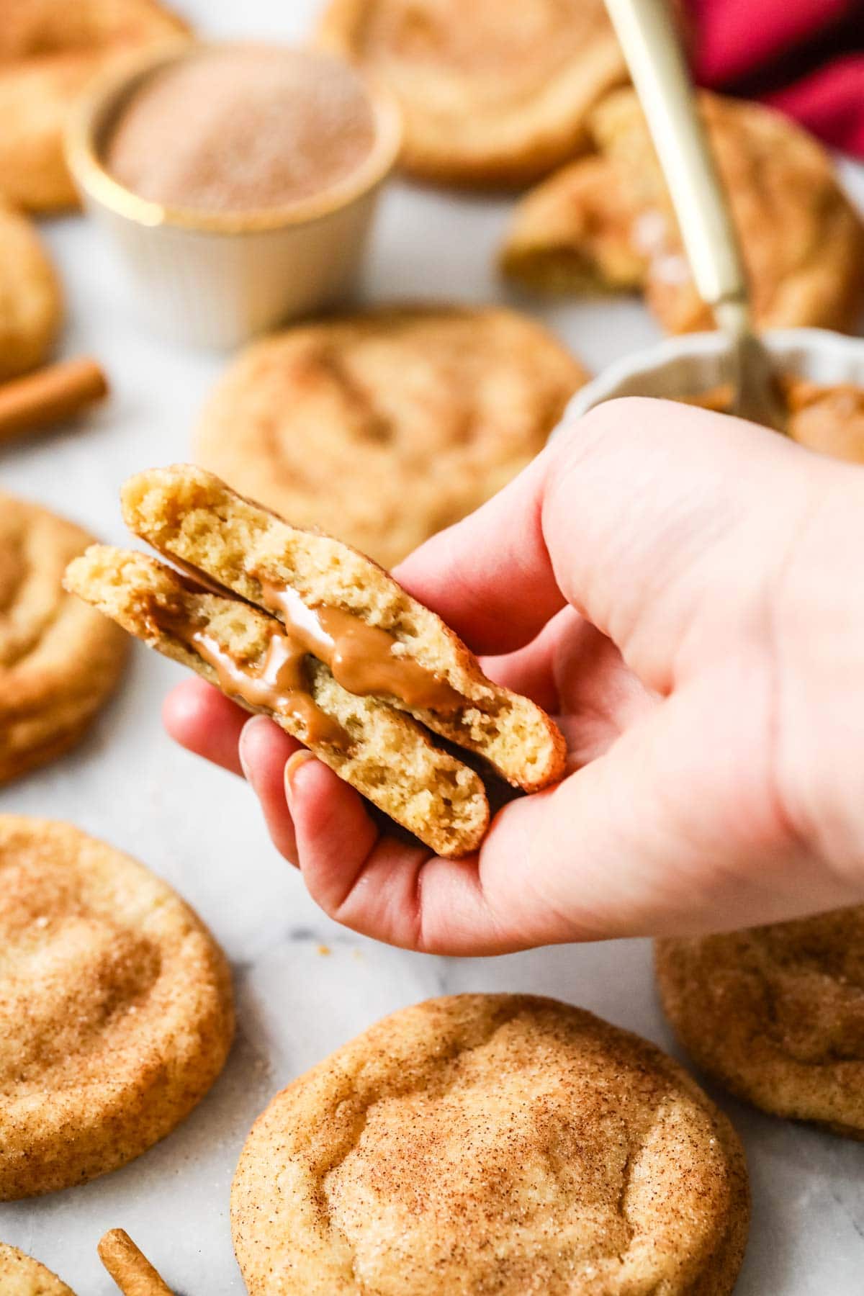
How long is the broken cookie half seen at <319, 652> at its longest point? I need it in inches. Number only.
=> 3.3
How long is the snickerdoodle cookie seen at <492, 1166> at its longest point? I need it in inches. Number only.
=> 3.3
How long is the blurred cookie in background seen at <387, 419> at its longest point? I need it in inches. Number only.
=> 3.6
How long is the gold rim on bowl seen at <215, 220> at its longest point? I need it in inches. Number only.
=> 3.0
Of the two, the gold rim on bowl seen at <215, 220> and the broken cookie half seen at <319, 652>, which is closest to the camera?
=> broken cookie half
How wide must the gripper open to fit around the white ceramic bowl seen at <230, 246>? I need it in inches. Number only.
=> 2.9
